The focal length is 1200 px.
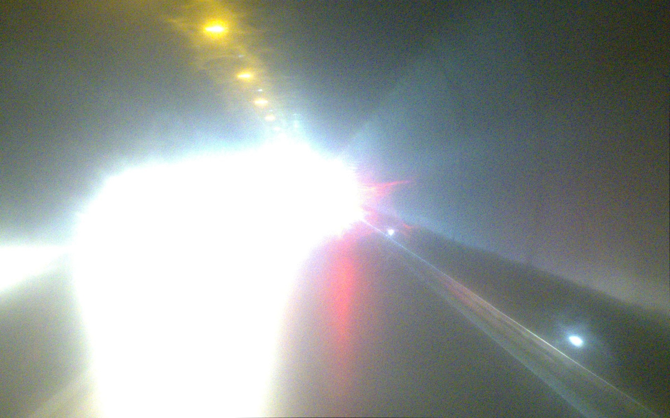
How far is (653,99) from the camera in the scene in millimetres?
12824

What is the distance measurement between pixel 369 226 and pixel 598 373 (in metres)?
18.1

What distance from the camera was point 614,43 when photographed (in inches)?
550

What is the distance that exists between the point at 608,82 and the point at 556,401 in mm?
7737

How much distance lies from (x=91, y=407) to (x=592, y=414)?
331 cm

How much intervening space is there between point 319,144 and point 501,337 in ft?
52.7

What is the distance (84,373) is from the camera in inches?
353

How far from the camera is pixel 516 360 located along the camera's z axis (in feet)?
33.6

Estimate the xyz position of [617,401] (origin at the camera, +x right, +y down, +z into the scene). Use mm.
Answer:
(1910, 1313, 8009)

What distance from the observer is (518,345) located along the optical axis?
430 inches

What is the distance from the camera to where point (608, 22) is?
14027 millimetres

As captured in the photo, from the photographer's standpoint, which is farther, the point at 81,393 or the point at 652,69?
the point at 652,69

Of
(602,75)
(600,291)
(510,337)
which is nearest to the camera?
(510,337)

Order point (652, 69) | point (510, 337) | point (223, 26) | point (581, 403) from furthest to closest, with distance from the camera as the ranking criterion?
point (223, 26) > point (652, 69) > point (510, 337) > point (581, 403)

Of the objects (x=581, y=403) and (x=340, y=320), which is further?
(x=340, y=320)

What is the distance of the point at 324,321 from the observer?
27.1 meters

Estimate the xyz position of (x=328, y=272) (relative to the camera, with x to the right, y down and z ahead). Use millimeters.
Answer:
(-106, 1544, 27185)

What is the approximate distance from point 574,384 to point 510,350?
2.24m

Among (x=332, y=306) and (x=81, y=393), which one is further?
(x=332, y=306)

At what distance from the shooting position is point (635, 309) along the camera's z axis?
12.4 m

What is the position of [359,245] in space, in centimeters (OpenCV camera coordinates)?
(61, 93, 2723)

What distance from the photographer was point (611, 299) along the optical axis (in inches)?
521

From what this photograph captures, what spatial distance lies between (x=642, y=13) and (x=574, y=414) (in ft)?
20.3
